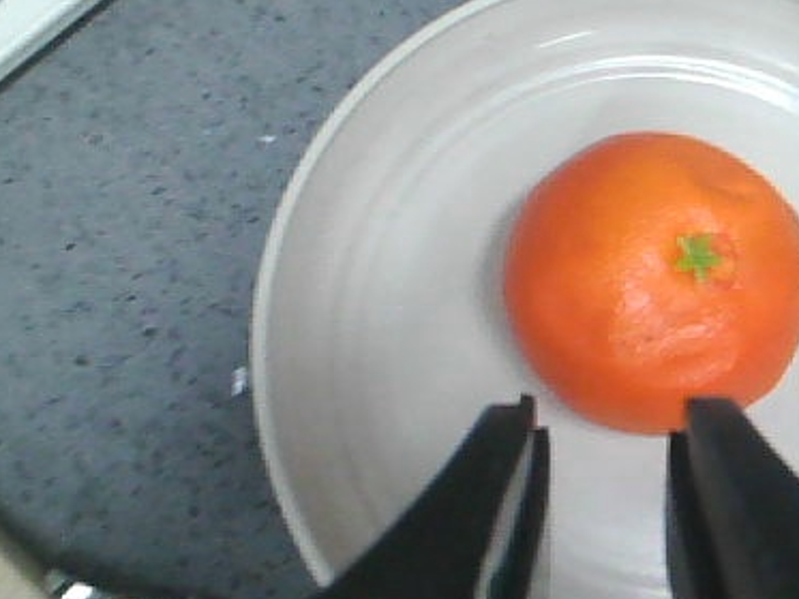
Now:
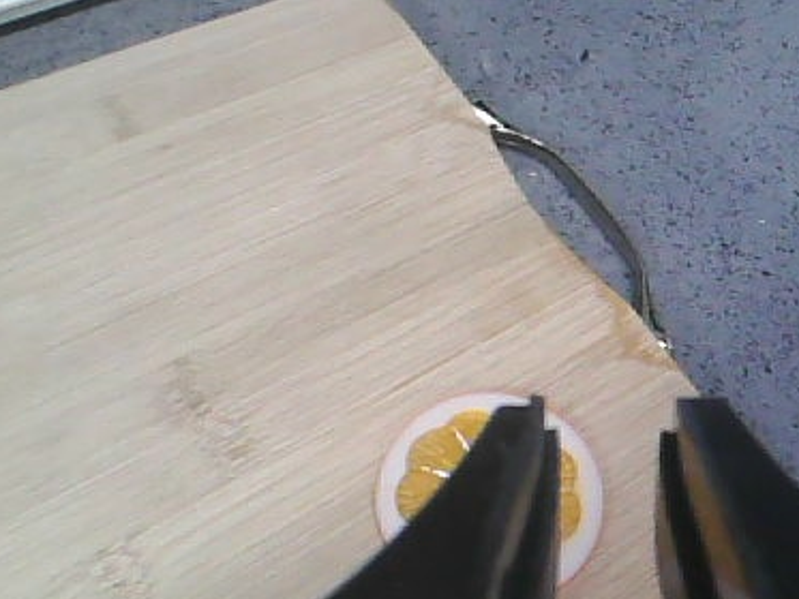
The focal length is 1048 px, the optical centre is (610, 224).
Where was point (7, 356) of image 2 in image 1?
out of view
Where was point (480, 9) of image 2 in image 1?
[51, 354]
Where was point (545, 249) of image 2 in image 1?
out of view
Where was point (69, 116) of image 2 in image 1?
out of view
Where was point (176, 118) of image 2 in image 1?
out of view
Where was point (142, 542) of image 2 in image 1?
out of view
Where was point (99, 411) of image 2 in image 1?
out of view
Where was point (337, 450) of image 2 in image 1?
out of view
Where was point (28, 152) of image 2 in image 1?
out of view
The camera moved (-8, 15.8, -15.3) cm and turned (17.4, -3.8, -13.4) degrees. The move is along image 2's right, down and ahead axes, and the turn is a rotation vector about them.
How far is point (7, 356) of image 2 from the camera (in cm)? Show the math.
In image 1: out of view, so can't triangulate
Depth by eye ≈ 27.7 cm
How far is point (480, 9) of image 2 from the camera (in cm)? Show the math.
In image 1: (51, 354)
Lens distortion: small
Corrected for the turn = (51, 354) rotated by (-17.4, 3.8, 13.4) degrees = (50, 551)
Disparity in y = 551 − 9 = 542 px
Pixels from centre = 551 − 224 = 327 px
Depth = (focal length × move down − pixels from centre × move ahead) ÷ disparity = (1048 × 15.8 − 327 × (-15.3)) ÷ 542 = (16558.4 − (-5003.1)) ÷ 542 = 21561.5 ÷ 542 = 39.8 cm
